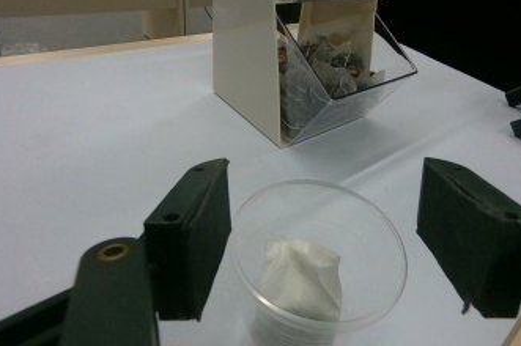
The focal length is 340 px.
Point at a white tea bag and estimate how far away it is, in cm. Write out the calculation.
Pixel: (304, 279)
Opposite edges: (263, 271), (341, 286)
Apparent size = √((341 − 263)² + (286 − 271)²) = 79 px
Real size ≈ 3.6 cm
Depth = focal length × real size / apparent size = 340 × 3.6 / 79 = 15.5 cm
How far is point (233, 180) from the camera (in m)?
0.292
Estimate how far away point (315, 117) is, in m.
0.300
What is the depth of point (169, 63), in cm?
44.1
